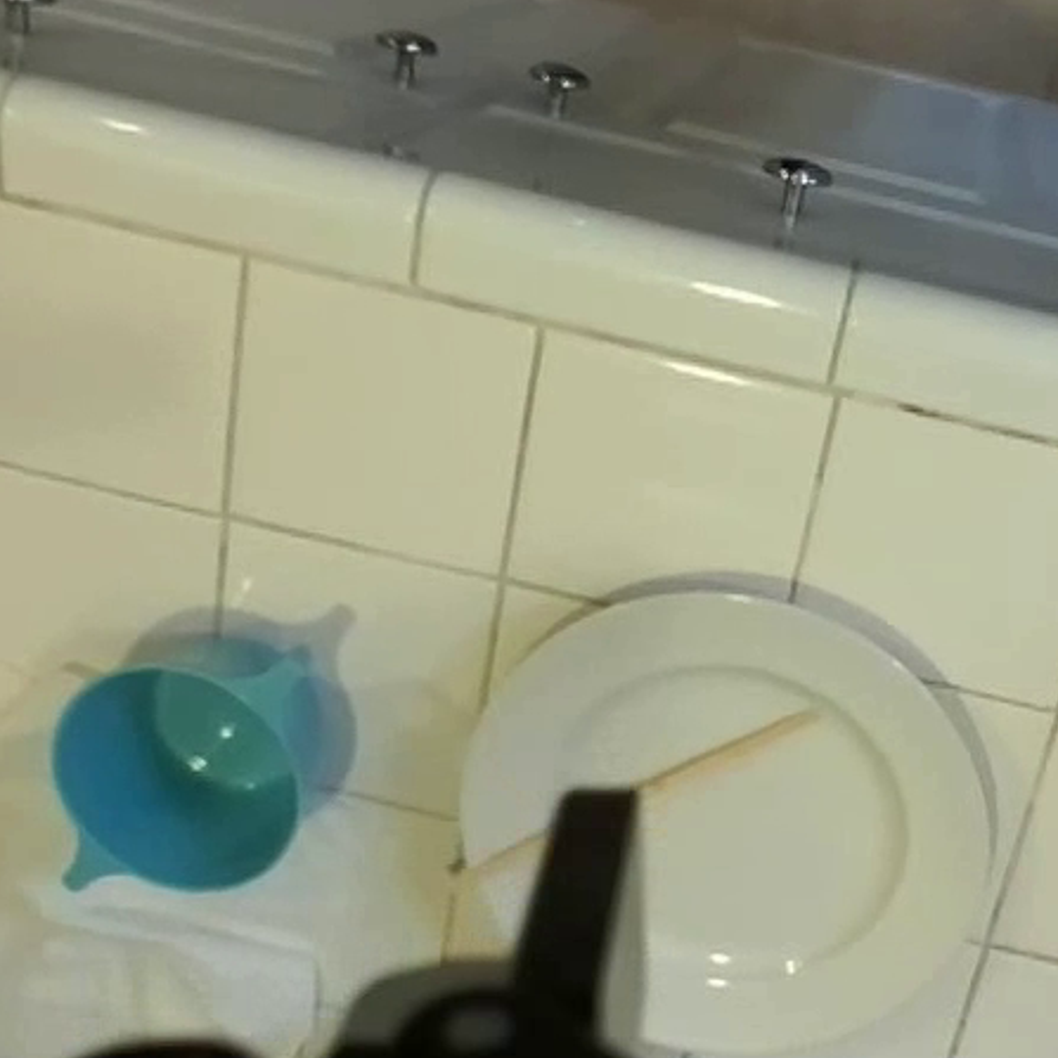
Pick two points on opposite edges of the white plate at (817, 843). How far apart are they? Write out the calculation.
True span: about 20.7 cm
Edge pixels: (557, 632), (915, 991)
Apparent span = sqrt((915 - 557)^2 + (991 - 632)^2) = 507 px
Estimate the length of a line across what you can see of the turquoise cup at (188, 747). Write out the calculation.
True span: about 10.1 cm
Edge pixels: (188, 637), (188, 891)
Apparent span = 891 - 637 = 254 px
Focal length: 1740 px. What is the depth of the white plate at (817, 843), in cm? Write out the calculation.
Distance = focal length * true span / apparent span = 1740 * 20.7 / 507 = 71.0 cm
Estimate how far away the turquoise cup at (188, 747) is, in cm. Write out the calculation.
Distance = focal length * true span / apparent span = 1740 * 10.1 / 254 = 69.2 cm
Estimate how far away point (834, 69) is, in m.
1.241
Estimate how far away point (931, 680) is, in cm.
67.4
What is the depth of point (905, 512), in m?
0.648
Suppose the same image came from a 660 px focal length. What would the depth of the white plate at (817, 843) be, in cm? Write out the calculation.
Distance = focal length * true span / apparent span = 660 * 20.7 / 507 = 26.9 cm
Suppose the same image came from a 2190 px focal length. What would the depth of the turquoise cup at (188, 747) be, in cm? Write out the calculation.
Distance = focal length * true span / apparent span = 2190 * 10.1 / 254 = 87.1 cm
